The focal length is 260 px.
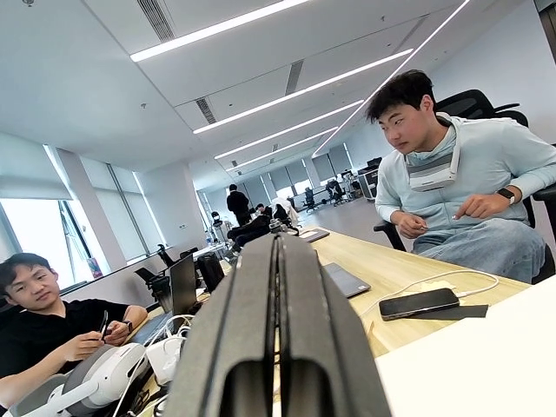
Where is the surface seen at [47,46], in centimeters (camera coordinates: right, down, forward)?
(-172.4, -132.5, 193.4)

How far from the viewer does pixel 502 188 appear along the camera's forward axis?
0.909 m

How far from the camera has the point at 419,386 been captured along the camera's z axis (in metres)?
0.355

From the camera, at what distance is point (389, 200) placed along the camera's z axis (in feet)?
4.169

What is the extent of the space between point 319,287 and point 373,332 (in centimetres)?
52.3

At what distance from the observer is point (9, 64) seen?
192.8 cm

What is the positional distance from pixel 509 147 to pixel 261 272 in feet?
3.892

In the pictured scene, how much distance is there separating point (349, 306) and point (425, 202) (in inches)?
46.95

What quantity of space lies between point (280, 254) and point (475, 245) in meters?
0.913

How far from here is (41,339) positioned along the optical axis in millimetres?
1065

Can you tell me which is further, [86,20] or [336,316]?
[86,20]

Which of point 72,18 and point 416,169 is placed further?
point 72,18

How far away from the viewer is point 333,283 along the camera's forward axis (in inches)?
2.83

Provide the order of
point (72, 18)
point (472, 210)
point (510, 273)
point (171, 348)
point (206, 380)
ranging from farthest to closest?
point (72, 18)
point (472, 210)
point (510, 273)
point (171, 348)
point (206, 380)

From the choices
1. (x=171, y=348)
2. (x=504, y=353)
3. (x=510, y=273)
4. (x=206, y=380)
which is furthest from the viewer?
(x=510, y=273)

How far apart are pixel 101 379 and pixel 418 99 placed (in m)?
1.199

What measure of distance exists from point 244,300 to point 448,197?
46.14 inches

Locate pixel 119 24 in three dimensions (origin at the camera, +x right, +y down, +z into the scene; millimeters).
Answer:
(-1208, -1518, 2003)

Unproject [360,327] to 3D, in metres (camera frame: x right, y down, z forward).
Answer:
(0.020, 0.025, 0.063)

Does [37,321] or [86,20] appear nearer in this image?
[37,321]

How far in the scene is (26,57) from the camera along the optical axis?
6.370 ft

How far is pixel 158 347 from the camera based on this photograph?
0.587m

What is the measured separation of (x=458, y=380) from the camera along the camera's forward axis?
1.119 ft
